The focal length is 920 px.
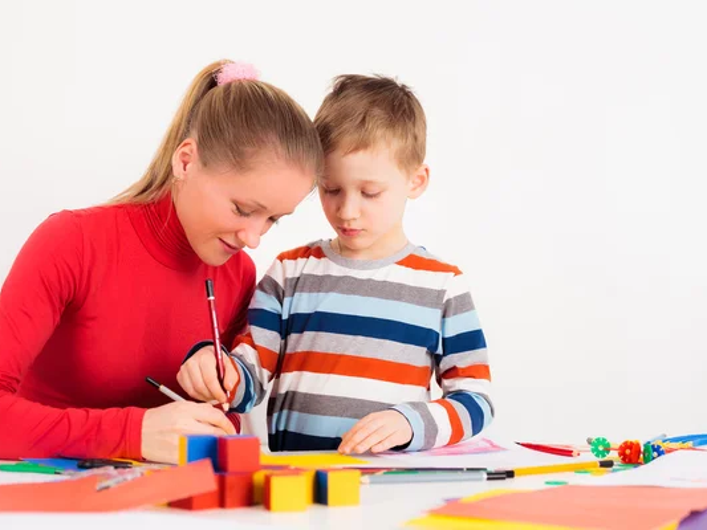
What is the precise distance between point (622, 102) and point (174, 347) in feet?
4.73

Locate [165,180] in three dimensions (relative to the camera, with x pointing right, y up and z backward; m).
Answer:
(-0.28, 0.13, -1.39)

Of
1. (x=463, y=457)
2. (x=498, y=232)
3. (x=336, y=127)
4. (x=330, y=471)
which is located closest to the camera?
(x=330, y=471)

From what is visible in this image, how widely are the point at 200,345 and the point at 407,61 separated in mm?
1081

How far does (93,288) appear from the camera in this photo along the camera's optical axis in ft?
4.23

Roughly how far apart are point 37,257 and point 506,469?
2.18 ft

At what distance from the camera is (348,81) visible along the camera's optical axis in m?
1.42

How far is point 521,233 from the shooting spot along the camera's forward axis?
219 centimetres

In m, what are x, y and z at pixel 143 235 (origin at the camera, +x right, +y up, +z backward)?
(-0.31, 0.04, -1.35)

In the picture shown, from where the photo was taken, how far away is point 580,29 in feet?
7.47

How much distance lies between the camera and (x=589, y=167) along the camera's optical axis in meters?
2.27

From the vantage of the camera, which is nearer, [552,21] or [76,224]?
[76,224]

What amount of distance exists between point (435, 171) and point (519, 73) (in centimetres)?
34

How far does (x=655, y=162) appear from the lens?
235 centimetres

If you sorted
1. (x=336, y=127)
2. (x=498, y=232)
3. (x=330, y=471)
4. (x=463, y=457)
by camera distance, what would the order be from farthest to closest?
(x=498, y=232) → (x=336, y=127) → (x=463, y=457) → (x=330, y=471)

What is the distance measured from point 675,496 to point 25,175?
1.31 metres

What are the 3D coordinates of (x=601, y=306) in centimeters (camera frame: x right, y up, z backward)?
(62, -10, -228)

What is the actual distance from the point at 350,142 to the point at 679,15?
56.5 inches

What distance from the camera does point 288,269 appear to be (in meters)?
1.41

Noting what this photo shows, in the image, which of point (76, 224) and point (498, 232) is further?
point (498, 232)

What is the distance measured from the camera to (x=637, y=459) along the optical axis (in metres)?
1.10

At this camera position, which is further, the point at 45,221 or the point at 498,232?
the point at 498,232

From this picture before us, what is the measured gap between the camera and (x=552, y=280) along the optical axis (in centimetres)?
223
